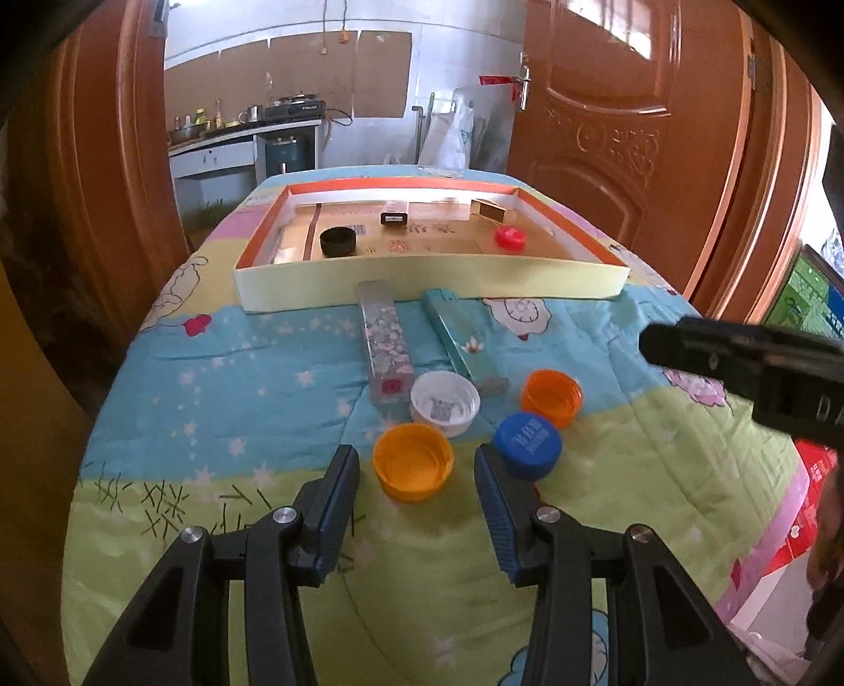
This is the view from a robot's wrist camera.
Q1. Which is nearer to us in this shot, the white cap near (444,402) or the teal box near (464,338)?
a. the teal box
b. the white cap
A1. b

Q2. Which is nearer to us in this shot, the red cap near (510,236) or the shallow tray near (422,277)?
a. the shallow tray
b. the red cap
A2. a

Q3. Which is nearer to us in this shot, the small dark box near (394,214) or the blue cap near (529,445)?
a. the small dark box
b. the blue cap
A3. b

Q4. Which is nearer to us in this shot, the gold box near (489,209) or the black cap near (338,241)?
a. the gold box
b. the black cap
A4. b

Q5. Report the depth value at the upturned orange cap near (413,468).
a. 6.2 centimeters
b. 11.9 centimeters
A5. b

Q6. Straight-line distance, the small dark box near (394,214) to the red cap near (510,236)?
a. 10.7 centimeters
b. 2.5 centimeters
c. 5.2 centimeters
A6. a

